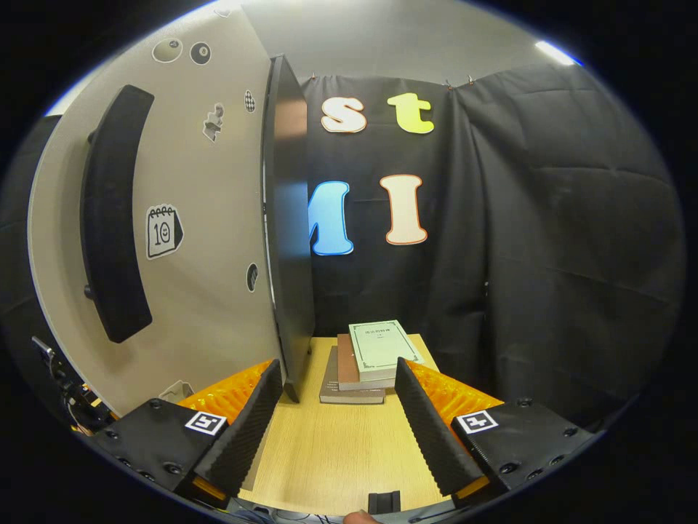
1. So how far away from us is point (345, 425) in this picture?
It's about 36.5 centimeters away.
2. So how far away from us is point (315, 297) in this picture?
It's about 80.7 centimeters away.
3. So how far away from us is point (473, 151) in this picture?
It's about 72.0 centimeters away.
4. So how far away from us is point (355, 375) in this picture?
It's about 48.3 centimeters away.
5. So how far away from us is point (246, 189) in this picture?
It's about 27.7 centimeters away.
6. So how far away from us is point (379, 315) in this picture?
It's about 84.6 centimeters away.
